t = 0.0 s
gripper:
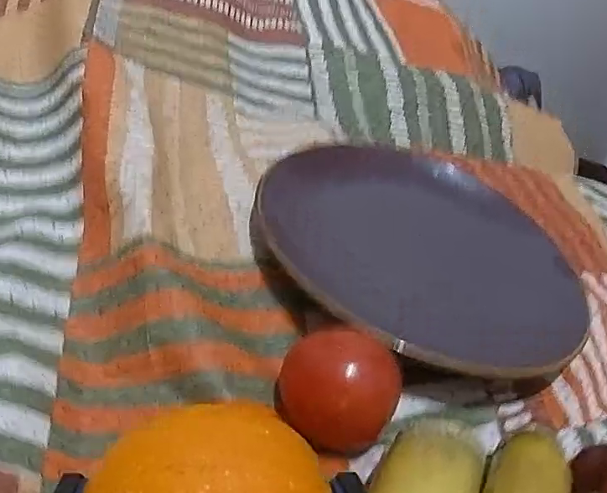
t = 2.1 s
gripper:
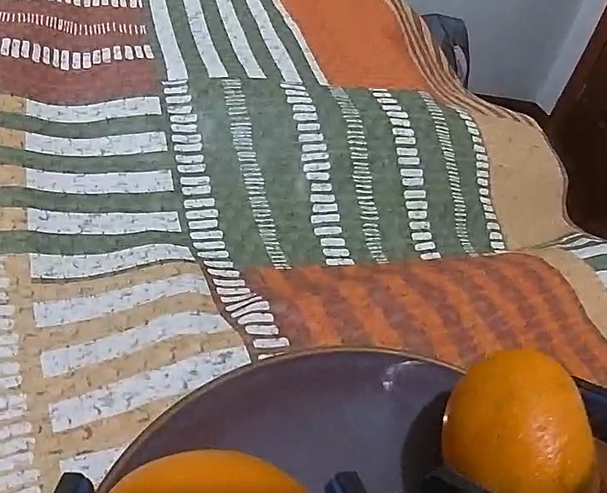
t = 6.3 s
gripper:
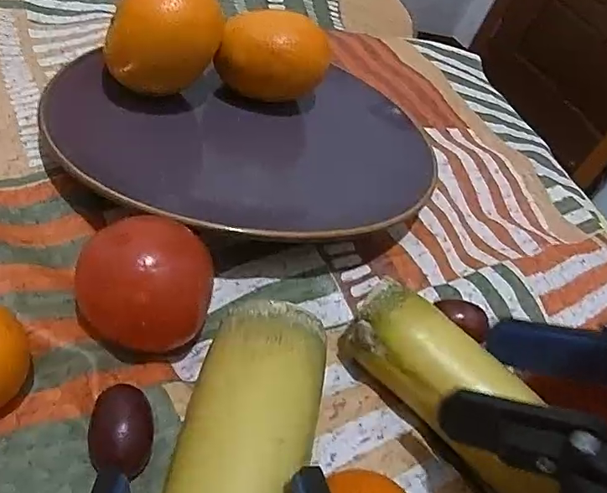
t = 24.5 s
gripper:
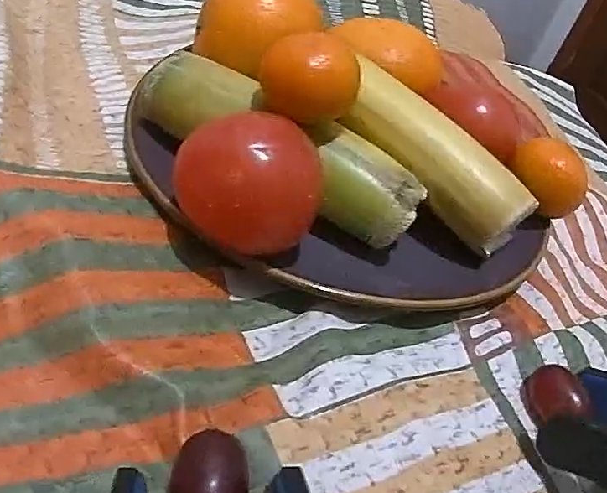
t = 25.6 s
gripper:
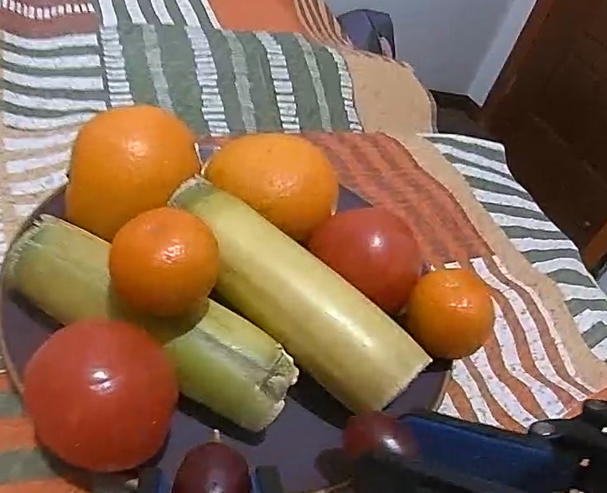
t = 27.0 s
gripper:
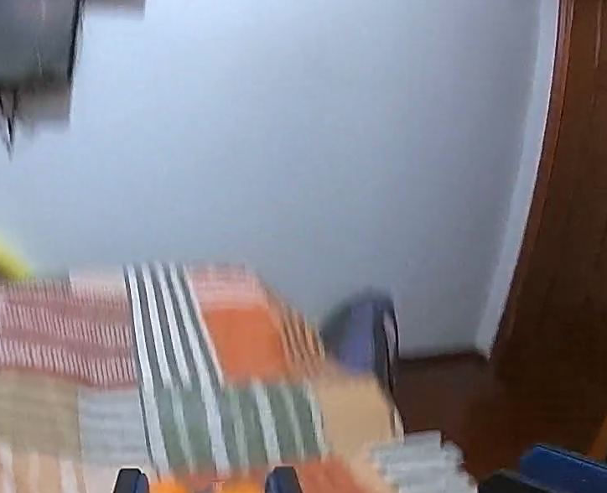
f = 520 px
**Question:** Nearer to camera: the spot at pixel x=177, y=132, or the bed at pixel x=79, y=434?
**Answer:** The bed at pixel x=79, y=434.

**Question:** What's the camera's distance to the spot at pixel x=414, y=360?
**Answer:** ~216.9 cm.

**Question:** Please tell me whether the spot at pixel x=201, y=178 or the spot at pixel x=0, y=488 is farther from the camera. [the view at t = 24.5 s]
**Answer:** The spot at pixel x=201, y=178.

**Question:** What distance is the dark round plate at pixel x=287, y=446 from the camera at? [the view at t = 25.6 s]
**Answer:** ~16.8 cm.

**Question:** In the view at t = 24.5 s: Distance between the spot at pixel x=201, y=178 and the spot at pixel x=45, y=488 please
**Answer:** ~9.5 cm.

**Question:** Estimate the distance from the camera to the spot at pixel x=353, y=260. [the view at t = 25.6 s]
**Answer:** ~20.2 cm.

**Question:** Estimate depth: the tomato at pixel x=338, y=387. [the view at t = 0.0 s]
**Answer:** ~17.3 cm.

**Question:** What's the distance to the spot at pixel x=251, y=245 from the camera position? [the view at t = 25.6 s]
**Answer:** ~18.5 cm.

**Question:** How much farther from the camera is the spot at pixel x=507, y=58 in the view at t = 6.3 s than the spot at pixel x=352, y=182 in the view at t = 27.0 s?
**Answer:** 26.4 cm.

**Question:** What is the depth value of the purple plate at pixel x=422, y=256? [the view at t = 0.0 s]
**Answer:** ~28.2 cm.

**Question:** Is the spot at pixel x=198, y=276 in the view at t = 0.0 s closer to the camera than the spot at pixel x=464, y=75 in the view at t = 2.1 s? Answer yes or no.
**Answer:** Yes.

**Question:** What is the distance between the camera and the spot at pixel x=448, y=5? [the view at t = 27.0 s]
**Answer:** ~174.4 cm.

